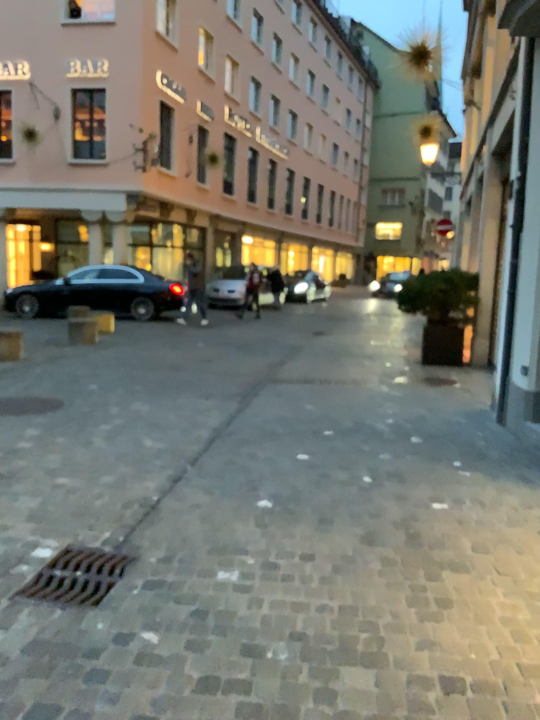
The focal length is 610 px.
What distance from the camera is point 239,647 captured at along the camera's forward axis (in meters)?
2.14

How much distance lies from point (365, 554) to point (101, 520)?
140 centimetres

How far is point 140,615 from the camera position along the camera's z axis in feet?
7.72

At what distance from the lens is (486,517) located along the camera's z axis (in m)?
3.30

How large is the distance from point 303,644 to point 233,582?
52 centimetres

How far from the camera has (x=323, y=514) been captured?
332 cm

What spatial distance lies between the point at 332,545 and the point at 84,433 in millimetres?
2496

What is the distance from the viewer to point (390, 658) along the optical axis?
2082 millimetres

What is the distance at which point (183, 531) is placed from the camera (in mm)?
3102

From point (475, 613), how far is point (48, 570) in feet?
5.98

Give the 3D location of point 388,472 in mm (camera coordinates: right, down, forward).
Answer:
(786, 794, 3998)

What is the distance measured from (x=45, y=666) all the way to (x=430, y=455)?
3023mm

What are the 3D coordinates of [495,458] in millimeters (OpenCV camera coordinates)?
(1610, 757, 4320)

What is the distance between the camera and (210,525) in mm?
3170

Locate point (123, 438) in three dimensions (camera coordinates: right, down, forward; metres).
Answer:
(-1.11, 0.66, 4.65)

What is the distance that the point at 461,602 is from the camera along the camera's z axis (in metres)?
2.45

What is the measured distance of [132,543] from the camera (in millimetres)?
2982
